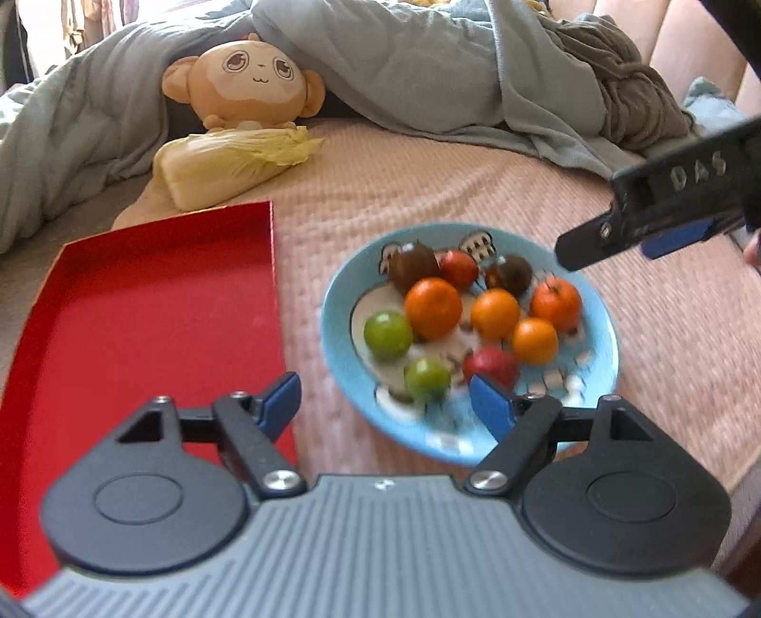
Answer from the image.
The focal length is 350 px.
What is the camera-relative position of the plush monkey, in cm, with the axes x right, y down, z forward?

(-18.4, -26.7, 36.9)

